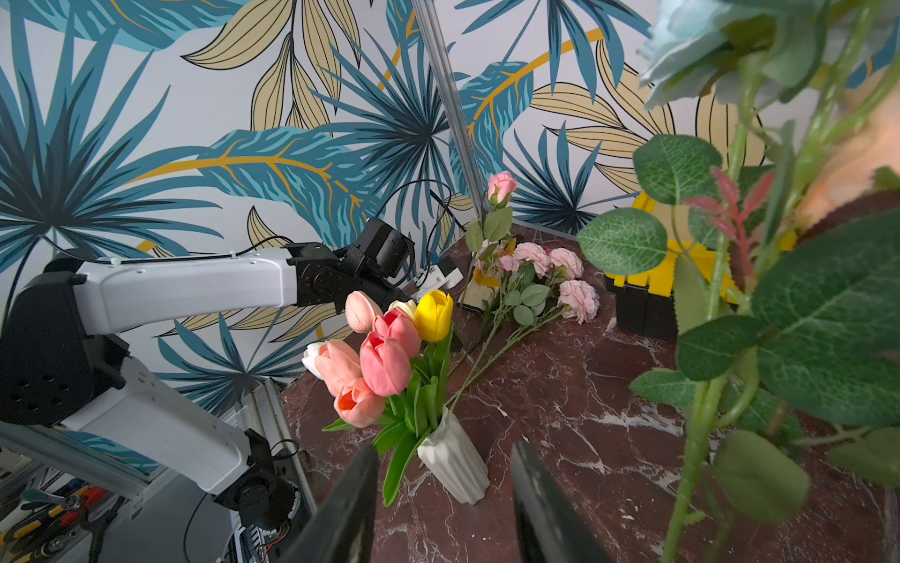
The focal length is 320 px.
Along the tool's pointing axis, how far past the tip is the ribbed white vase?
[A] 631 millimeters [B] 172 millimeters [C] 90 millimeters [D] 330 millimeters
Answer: [B] 172 millimeters
